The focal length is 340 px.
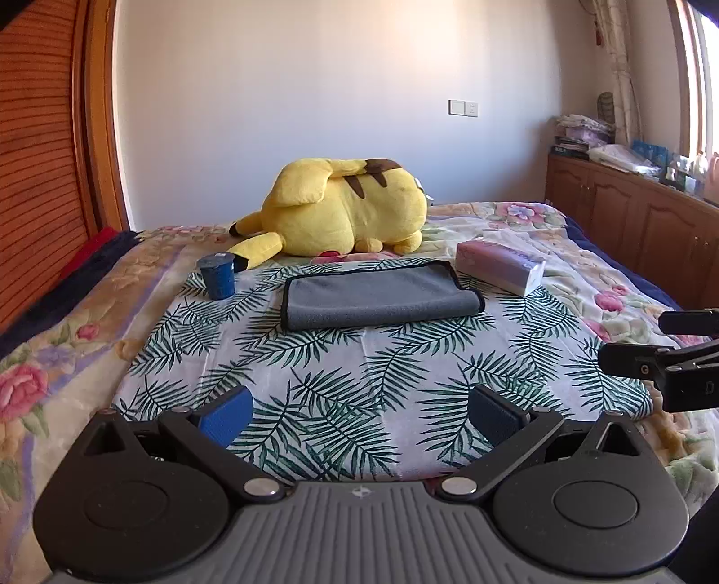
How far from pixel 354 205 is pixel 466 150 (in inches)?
49.71

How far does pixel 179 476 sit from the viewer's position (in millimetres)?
58

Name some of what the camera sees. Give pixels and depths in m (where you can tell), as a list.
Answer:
- palm-leaf cloth [342, 387]: 0.363 m
- tissue pack [501, 267]: 0.553 m
- yellow plush toy [346, 211]: 0.730 m
- blue cup [218, 276]: 0.518 m
- grey towel [378, 297]: 0.525 m
- wooden headboard [41, 180]

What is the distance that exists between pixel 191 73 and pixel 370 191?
1.429m

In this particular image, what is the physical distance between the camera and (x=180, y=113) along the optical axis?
135.3 centimetres

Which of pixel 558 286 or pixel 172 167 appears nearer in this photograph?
pixel 558 286

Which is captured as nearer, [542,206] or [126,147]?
[542,206]

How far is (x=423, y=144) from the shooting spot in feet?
5.287

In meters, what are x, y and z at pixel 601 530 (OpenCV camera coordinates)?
(0.043, 0.040, 0.039)

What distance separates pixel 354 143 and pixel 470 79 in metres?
0.751

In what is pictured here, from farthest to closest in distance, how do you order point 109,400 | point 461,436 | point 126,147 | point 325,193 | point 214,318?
point 126,147 > point 325,193 > point 214,318 > point 109,400 > point 461,436

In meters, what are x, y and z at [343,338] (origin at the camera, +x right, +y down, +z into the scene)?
(-0.027, 0.036, 0.444)

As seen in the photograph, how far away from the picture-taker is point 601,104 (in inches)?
55.02

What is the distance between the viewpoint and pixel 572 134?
1422 millimetres

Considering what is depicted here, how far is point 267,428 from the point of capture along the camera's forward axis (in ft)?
1.008

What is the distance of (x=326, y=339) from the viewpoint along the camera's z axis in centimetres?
44.2

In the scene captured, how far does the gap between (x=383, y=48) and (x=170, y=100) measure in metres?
1.151

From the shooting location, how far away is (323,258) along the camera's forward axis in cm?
73.5
